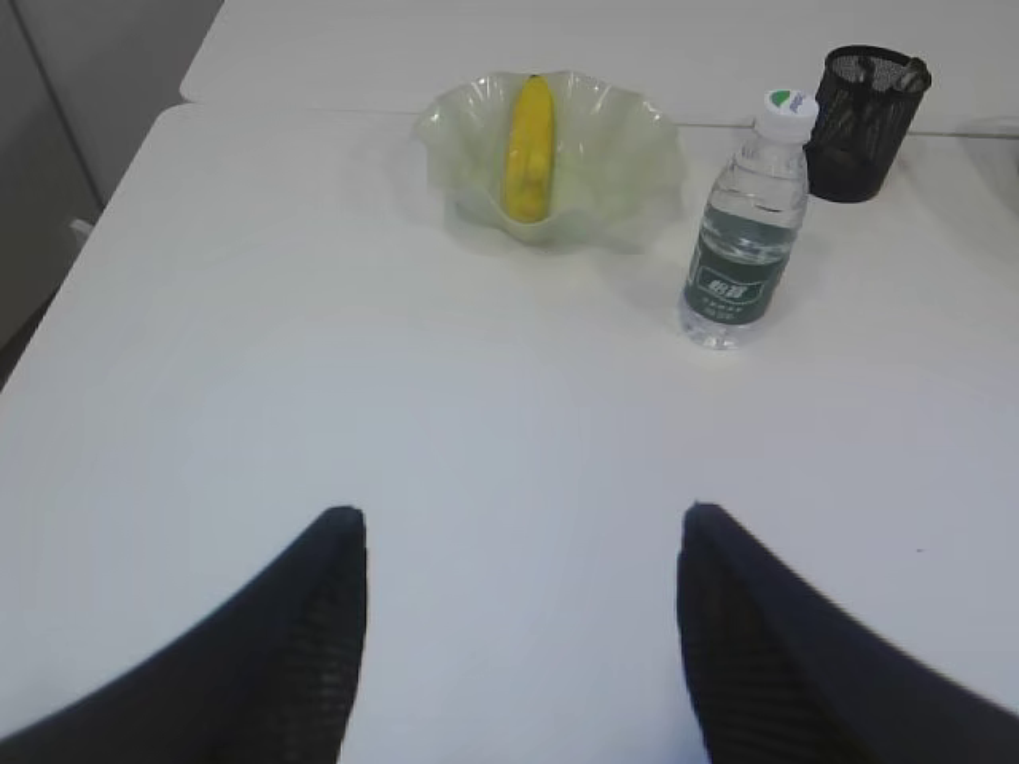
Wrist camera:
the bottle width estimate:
2.3 inches
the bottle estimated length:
7.0 inches
